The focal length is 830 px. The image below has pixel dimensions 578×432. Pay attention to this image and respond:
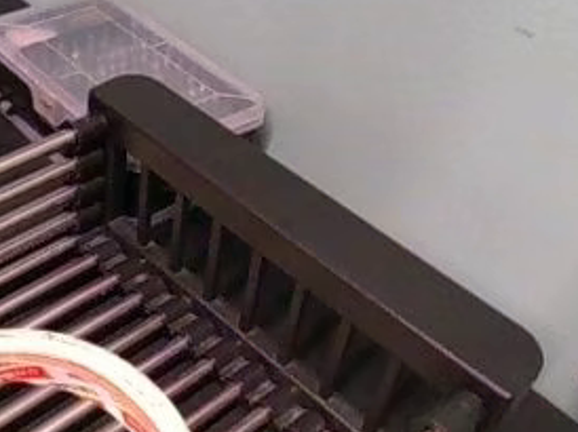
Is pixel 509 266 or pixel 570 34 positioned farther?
pixel 509 266

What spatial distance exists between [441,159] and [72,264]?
174 mm

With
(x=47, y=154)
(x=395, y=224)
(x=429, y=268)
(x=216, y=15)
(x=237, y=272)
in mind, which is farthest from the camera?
(x=216, y=15)

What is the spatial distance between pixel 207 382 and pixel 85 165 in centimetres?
11.0

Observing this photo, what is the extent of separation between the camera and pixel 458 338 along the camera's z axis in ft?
0.92

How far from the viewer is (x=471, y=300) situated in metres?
0.29

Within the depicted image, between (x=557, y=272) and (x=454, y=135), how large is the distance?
0.07 m

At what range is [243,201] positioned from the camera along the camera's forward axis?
317 millimetres

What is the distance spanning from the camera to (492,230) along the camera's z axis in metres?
0.38

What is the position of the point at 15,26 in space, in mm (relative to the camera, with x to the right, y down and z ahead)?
(-156, -109, 461)

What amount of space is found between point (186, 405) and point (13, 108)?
0.715 feet

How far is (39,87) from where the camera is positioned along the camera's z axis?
428 millimetres

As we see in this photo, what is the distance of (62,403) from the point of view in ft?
1.07

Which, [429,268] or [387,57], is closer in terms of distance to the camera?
[429,268]

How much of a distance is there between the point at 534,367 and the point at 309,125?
199 mm

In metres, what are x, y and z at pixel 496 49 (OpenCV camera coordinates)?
(0.080, -0.065, 0.342)

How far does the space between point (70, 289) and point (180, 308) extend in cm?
5.4

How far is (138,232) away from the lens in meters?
0.38

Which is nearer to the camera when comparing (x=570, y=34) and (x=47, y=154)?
(x=570, y=34)

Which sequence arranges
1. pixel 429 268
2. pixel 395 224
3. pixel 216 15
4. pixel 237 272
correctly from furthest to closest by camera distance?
pixel 216 15 > pixel 395 224 > pixel 237 272 > pixel 429 268

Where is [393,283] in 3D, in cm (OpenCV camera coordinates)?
(3.5, 2.4, 29.5)

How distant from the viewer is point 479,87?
355 mm

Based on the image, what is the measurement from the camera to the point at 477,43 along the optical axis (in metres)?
0.35
